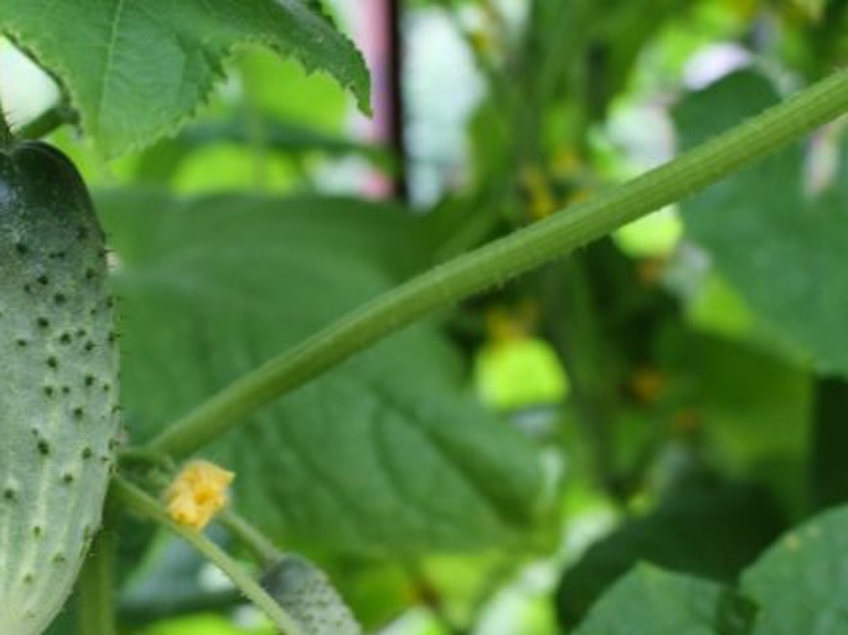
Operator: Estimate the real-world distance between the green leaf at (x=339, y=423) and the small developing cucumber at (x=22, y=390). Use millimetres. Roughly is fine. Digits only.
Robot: 245
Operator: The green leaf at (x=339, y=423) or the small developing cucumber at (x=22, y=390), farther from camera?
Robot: green leaf
